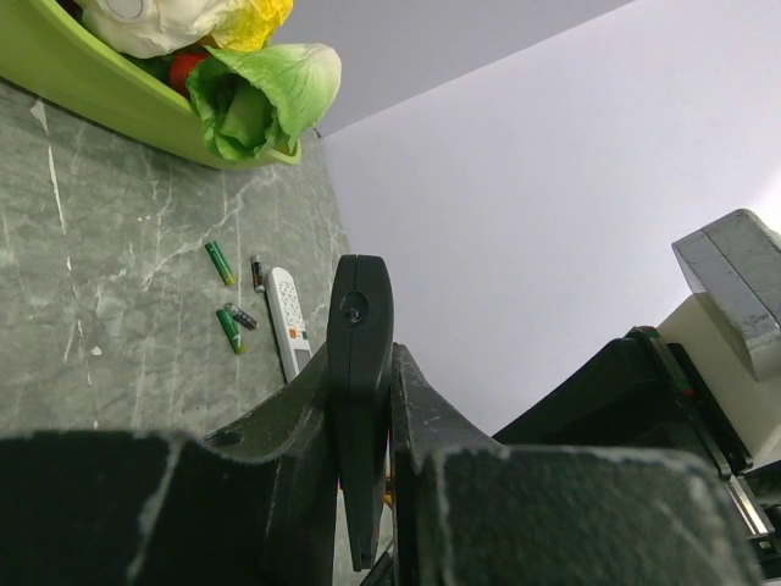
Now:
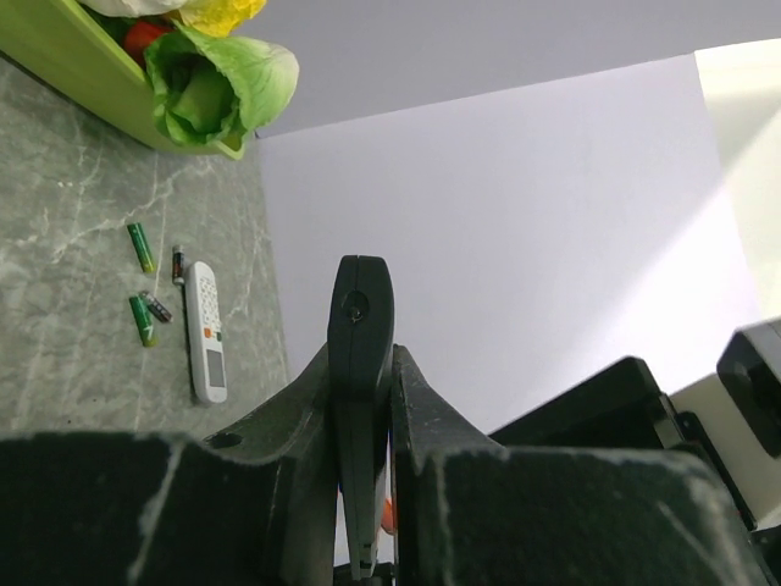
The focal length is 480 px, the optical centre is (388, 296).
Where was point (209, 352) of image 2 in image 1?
[297, 351]
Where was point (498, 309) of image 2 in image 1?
[588, 268]
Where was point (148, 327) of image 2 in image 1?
[236, 336]
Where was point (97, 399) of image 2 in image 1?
[199, 407]
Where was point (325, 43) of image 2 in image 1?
[366, 29]
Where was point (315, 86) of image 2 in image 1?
[365, 74]
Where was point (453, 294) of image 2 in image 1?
[537, 259]
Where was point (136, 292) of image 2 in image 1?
[221, 305]
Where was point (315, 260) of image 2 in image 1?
[392, 247]
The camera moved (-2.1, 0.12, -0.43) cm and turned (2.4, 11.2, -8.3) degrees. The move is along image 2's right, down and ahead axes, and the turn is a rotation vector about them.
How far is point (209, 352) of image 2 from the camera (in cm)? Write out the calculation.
In image 1: (297, 351)
Lens distortion: small
Corrected for the turn = (297, 351) rotated by (-2.4, -11.2, 8.3) degrees = (185, 354)
Shift in x = 185 − 209 = -24 px
Pixels from centre = 185 − 388 = -203 px
Depth = (focal length × move right − pixels from centre × move ahead) / shift = (480 × (-2.1) − (-203) × (-0.43)) / (-24) = (-1008 − 87.29) / (-24) = -1095.29 / (-24) = 45.6 cm
